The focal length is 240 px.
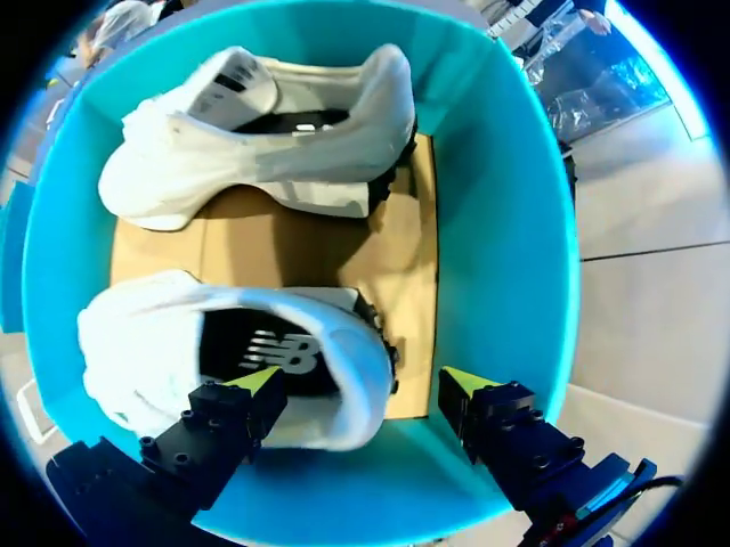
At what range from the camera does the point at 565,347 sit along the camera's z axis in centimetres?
7.3

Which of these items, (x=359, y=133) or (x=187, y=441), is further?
(x=359, y=133)

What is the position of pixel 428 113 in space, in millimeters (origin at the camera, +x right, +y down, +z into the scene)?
(60, -152, 177)

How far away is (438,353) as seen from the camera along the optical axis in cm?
19.4

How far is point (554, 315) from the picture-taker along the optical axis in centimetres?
8.0

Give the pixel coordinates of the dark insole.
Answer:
(245, 348)

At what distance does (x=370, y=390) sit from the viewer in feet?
0.269

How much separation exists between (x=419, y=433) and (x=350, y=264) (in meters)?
0.155

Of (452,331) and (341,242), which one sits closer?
(452,331)

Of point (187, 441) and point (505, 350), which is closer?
point (187, 441)

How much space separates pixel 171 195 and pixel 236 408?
15.3 centimetres

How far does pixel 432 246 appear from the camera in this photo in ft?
0.677

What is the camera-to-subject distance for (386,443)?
15.4 cm

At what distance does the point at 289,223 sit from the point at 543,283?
0.602 ft

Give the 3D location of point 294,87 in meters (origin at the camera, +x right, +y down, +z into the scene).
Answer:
(-0.047, -0.133, 0.122)

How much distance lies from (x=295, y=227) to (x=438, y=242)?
0.125 meters

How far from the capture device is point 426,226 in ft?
0.677

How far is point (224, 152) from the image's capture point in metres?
0.097
